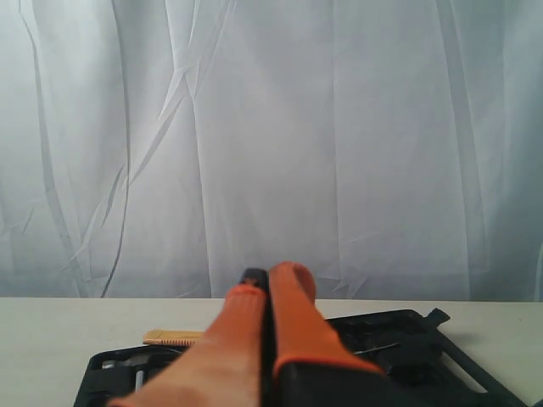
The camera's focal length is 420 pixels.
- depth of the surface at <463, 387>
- 42.3 centimeters
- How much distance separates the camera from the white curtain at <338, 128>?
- 72.7 centimeters
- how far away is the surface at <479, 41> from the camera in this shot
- 67.1 centimeters
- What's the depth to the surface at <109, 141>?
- 78.8 centimeters
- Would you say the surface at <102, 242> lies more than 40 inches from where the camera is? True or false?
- False
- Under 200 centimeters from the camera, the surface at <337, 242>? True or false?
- True
